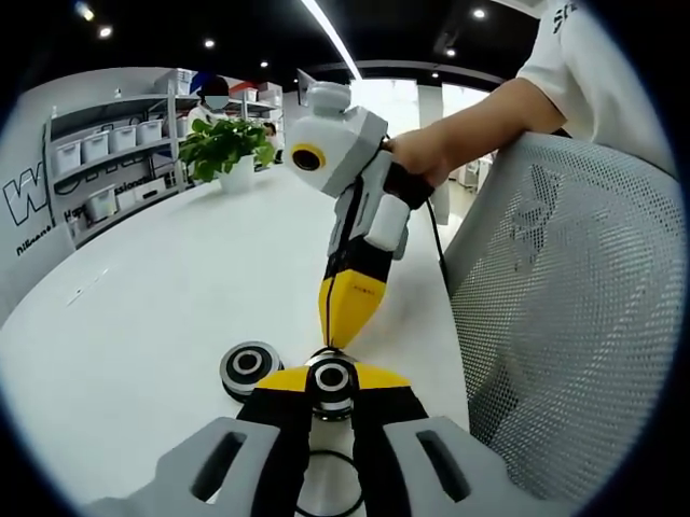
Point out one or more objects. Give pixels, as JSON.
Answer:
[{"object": "mesh chair", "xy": [561, 324]}]

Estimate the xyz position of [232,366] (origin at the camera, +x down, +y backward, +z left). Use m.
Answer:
(0.066, -0.122, 0.069)

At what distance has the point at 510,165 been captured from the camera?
7.14 inches

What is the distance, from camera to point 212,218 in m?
0.482

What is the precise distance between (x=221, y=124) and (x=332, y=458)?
0.898 m

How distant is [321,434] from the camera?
0.334 ft

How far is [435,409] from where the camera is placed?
10.9 centimetres

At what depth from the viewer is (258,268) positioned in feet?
0.872

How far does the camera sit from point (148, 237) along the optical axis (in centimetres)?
42.3

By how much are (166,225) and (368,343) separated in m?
0.611

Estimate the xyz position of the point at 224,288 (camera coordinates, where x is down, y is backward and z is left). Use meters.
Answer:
(0.029, -0.231, 0.130)

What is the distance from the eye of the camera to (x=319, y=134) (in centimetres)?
14.2

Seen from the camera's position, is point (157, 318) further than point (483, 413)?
Yes

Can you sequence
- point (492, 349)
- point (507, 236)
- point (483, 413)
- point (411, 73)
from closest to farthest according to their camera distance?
point (483, 413) < point (492, 349) < point (507, 236) < point (411, 73)

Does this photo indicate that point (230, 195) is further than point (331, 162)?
Yes

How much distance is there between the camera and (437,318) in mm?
180

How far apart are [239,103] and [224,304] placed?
3.886 m

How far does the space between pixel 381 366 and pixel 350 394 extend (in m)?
0.038
